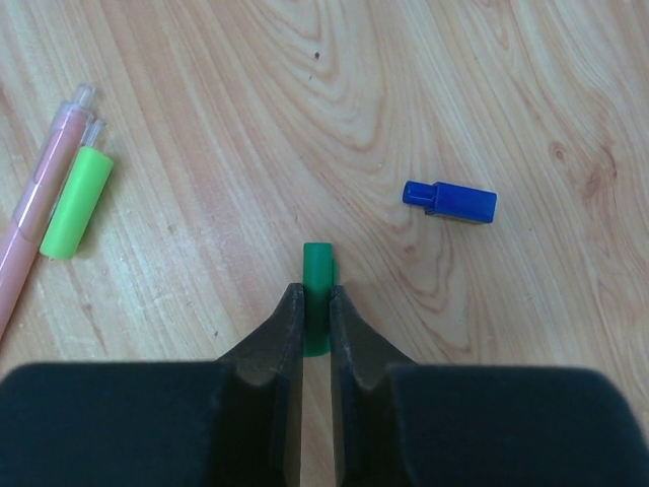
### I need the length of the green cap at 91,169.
approximately 1.6 inches

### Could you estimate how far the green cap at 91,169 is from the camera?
approximately 5.6 inches

